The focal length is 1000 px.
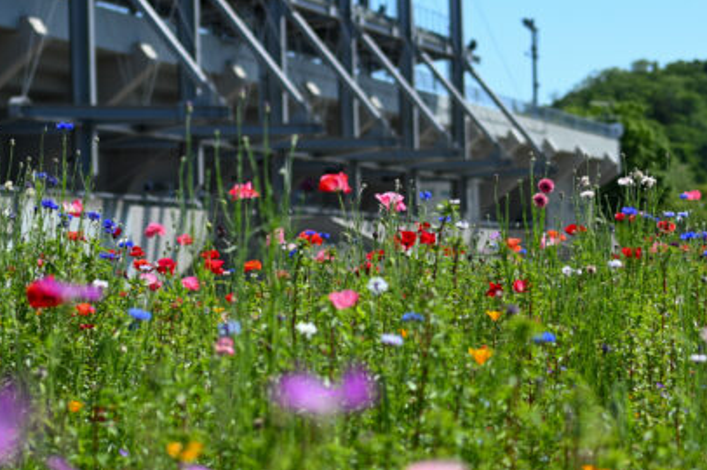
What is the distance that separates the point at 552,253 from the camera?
617 cm

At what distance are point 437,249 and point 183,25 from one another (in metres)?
24.7

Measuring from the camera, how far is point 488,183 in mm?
50633

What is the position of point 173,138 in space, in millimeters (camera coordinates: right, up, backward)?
(-4892, 2629, -27504)

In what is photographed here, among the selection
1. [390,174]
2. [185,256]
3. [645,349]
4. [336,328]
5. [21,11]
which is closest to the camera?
[336,328]

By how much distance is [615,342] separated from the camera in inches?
202

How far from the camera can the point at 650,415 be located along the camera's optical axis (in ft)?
14.2

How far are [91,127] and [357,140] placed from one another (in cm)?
866

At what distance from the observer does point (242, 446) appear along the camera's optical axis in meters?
2.80

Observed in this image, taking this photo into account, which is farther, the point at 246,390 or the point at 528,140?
the point at 528,140

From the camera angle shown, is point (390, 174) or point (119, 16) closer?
point (119, 16)

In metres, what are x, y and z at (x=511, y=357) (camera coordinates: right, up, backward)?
(0.69, -0.53, -4.34)

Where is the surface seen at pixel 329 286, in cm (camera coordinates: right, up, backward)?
(-12, -26, -515)

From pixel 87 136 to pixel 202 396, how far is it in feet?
68.0

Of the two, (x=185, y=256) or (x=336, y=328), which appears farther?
(x=185, y=256)

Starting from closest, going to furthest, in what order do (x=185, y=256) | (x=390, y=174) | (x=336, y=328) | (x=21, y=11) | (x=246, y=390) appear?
(x=246, y=390), (x=336, y=328), (x=185, y=256), (x=21, y=11), (x=390, y=174)

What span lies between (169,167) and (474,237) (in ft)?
95.6

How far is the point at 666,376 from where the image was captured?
16.1ft

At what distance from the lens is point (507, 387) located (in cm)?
291

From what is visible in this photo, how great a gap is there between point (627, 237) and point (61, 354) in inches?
160

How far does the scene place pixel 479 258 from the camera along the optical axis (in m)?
6.06

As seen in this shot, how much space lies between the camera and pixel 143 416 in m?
3.21

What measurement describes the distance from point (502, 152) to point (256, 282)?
1420 inches
